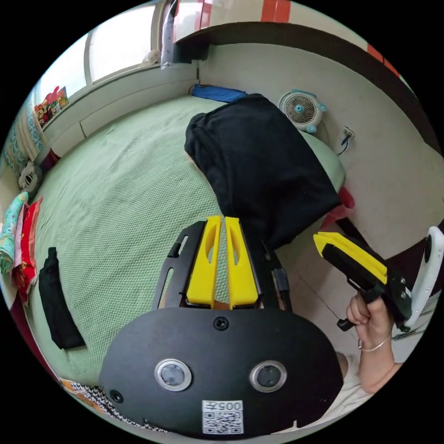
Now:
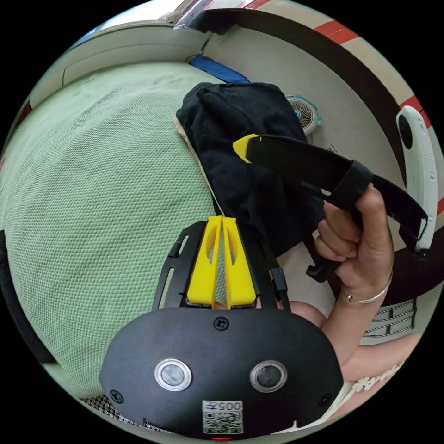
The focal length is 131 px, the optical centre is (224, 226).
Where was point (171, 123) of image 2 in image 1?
[183, 156]
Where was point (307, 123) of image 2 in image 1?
[312, 113]
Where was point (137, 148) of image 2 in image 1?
[161, 181]
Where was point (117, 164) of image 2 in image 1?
[149, 195]
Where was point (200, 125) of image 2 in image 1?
[200, 153]
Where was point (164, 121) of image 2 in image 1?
[178, 156]
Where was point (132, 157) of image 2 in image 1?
[159, 189]
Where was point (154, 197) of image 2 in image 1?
[176, 213]
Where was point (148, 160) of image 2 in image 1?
[170, 188]
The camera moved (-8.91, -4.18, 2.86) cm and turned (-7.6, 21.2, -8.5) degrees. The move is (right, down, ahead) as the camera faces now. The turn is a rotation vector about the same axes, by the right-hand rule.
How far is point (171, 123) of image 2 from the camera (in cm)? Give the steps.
Same point in image 1: (183, 156)
Lens distortion: too large to triangulate
Estimated depth ~ 28.2 cm
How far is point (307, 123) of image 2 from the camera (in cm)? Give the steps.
Same point in image 1: (312, 113)
Lens distortion: too large to triangulate
Estimated depth ~ 60.8 cm
